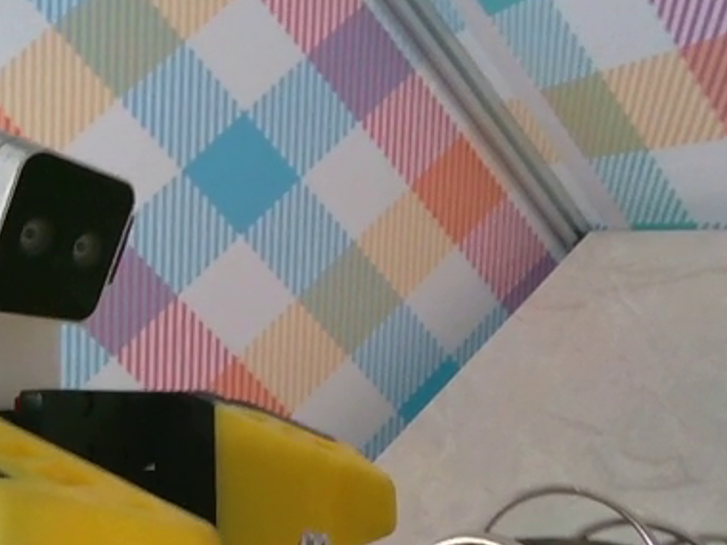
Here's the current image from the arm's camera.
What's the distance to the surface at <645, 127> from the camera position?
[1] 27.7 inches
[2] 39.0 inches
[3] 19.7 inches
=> [1] 27.7 inches
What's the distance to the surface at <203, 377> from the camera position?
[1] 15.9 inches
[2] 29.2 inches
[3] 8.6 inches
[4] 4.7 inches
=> [2] 29.2 inches
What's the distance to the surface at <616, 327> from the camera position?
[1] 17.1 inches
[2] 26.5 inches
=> [2] 26.5 inches
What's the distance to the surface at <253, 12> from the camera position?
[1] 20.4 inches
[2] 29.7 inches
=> [2] 29.7 inches
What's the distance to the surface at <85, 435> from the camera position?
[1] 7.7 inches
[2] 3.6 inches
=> [1] 7.7 inches
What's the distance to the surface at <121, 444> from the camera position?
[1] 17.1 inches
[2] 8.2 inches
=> [2] 8.2 inches
